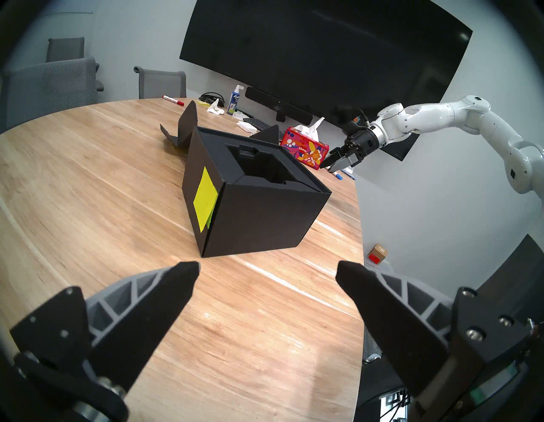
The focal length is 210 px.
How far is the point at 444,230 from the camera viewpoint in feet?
4.640

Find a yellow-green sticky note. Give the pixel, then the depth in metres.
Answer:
[204,198], 0.326 metres

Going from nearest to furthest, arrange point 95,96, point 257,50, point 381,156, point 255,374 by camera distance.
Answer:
point 255,374 < point 95,96 < point 257,50 < point 381,156

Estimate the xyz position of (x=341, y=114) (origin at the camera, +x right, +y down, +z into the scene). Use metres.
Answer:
(0.424, -0.568, 1.194)

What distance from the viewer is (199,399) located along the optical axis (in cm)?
19.0

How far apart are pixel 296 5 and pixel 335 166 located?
1123 mm

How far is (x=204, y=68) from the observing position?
1.384 m

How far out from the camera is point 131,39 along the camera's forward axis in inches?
54.63

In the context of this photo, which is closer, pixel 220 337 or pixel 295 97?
pixel 220 337

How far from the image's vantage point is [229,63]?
1230 mm

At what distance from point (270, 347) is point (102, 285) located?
0.244m

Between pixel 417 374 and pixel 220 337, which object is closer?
pixel 417 374

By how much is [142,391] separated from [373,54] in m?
1.501

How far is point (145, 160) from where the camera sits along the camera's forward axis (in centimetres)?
51.4

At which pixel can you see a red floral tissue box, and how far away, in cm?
(304, 151), 100.6 cm

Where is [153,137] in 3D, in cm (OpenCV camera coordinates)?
(-37.9, -23.2, 63.0)

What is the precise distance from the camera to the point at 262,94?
1.266m

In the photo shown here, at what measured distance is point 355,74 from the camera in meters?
1.072

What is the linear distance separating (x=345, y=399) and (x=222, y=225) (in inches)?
12.16

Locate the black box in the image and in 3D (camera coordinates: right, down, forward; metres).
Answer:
(258, 218), at (-0.019, 0.014, 0.345)
